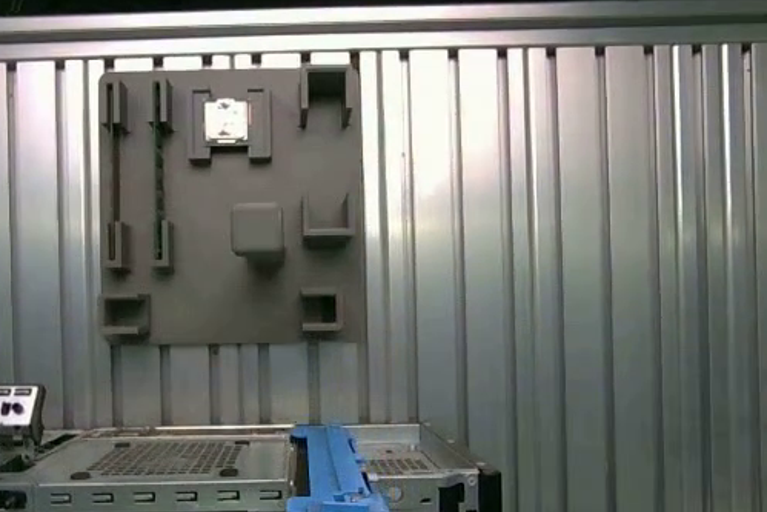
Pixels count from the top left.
- Give your best guess for how wide the grey parts holder at column 232, row 245 is. (in millimetres) A rough figure will do. Answer in JSON.
- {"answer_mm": 201}
- I want to know how far the grey parts holder at column 232, row 245 is from the camera. (in millimetres) A rough figure will do. Answer in JSON.
- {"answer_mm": 344}
